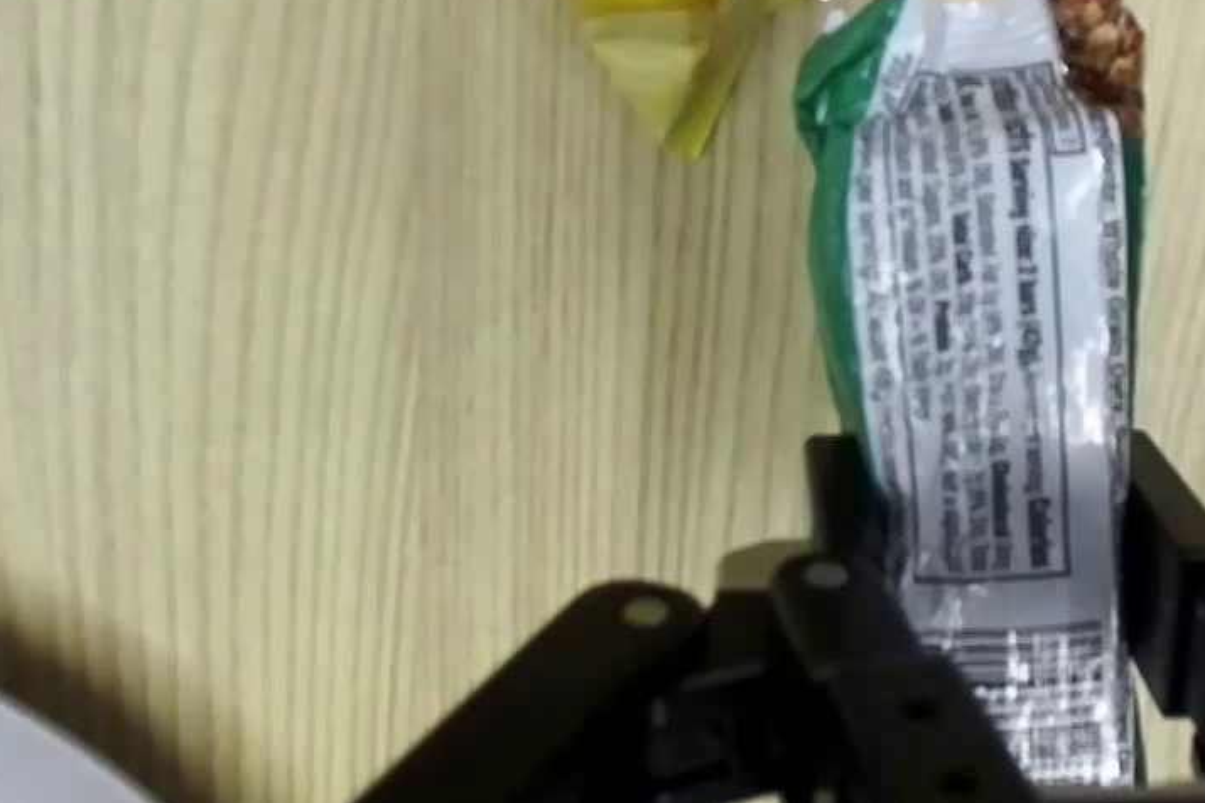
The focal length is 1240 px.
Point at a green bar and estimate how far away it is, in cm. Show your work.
Position in the image: (991, 294)
Opposite edges: (834, 395), (1131, 368)
Span in pixels = √((1131 − 834)² + (395 − 368)²) = 298 px
Real span ≈ 3.5 cm
Depth = focal length × real span ÷ span in pixels = 1240 × 3.5 ÷ 298 = 14.6 cm
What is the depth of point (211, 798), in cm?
24.7
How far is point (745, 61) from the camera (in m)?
0.211
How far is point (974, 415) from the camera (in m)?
0.145
